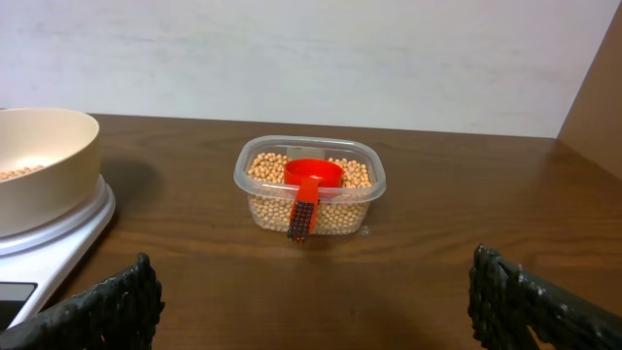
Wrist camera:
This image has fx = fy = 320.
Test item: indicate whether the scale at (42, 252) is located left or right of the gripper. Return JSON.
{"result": "left"}

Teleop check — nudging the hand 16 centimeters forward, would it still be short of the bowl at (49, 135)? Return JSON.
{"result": true}

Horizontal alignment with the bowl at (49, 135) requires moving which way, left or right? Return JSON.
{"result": "left"}

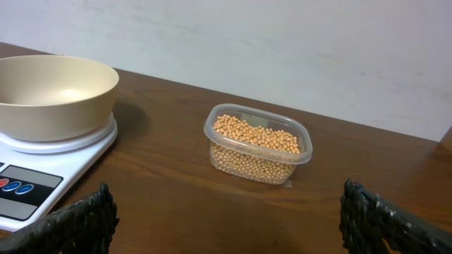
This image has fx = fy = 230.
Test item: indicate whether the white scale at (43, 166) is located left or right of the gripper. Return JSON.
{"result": "left"}

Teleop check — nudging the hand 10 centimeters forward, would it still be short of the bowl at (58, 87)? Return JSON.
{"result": true}

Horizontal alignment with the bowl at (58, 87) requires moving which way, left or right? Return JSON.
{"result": "left"}

